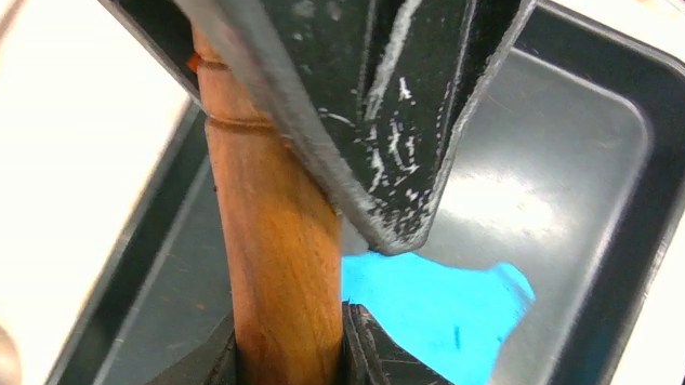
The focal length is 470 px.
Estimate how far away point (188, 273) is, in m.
0.247
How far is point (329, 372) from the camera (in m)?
0.112
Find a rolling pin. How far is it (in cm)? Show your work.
Location: (278, 217)
Edge pixels: (225, 243), (340, 228)
Size in pixels = √((340 − 225)² + (243 − 228)²) = 116 px
Actual size ≈ 2.4 cm
Depth = focal length × actual size ÷ size in pixels = 470 × 2.4 ÷ 116 = 9.7 cm
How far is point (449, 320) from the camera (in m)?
0.243
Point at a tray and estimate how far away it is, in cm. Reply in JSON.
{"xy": [584, 145], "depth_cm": 25.1}
